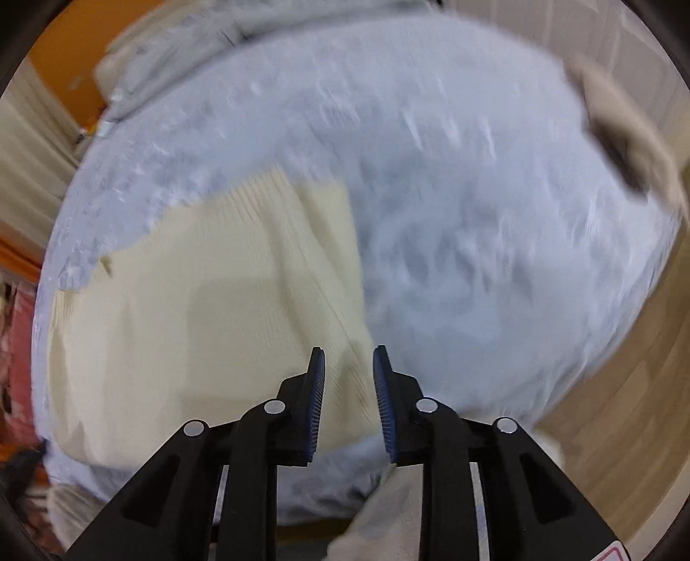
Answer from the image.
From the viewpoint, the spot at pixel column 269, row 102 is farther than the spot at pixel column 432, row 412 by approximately 0.28 m.
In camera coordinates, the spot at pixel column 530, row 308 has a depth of 0.18 m.
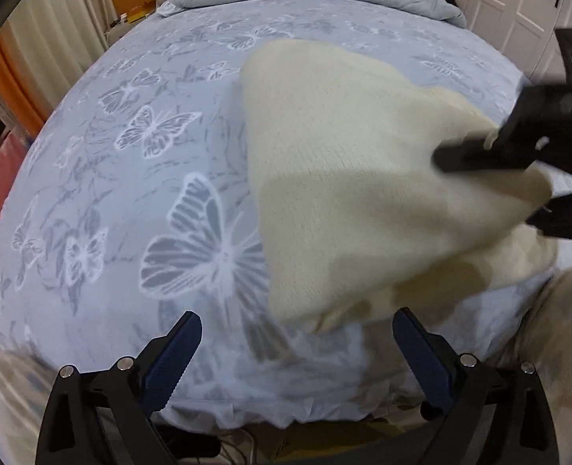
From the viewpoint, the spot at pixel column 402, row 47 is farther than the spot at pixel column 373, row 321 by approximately 0.20 m.
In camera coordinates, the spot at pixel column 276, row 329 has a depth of 0.15 m.
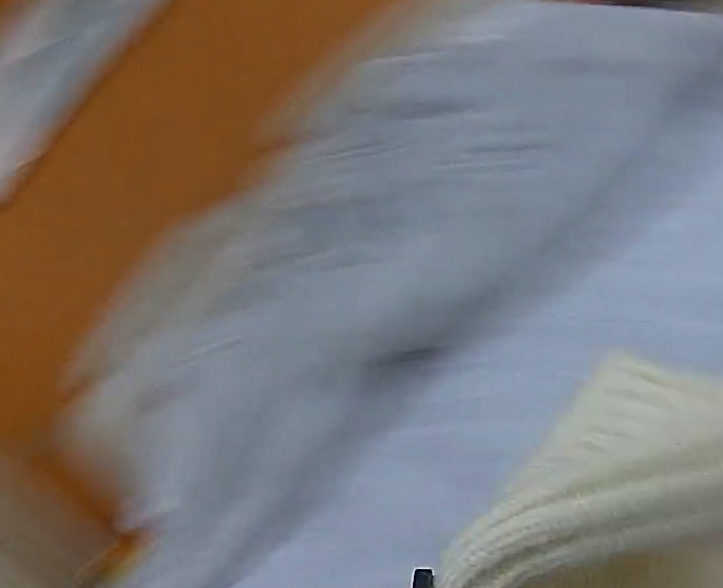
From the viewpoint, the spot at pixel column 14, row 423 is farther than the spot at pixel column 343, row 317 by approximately 1.15 m.
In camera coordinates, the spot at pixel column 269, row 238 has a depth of 1.62 m.
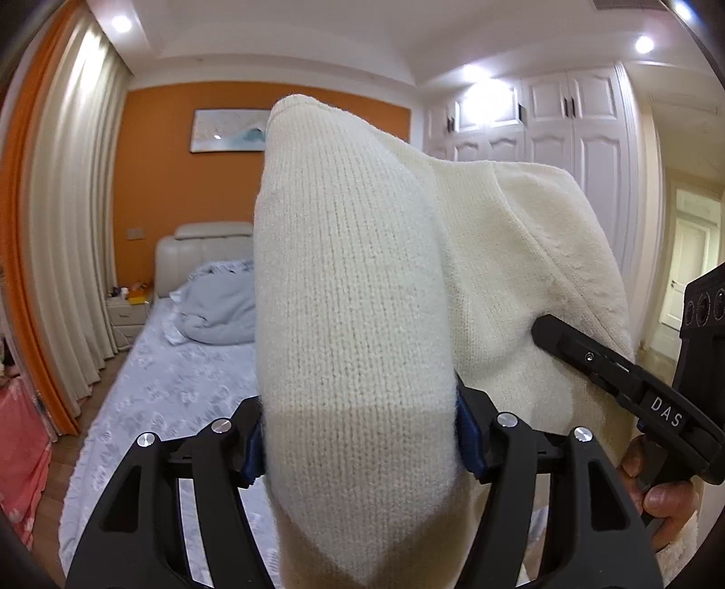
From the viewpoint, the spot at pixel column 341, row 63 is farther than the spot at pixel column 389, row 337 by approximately 1.82 m.
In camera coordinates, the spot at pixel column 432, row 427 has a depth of 0.08 m.
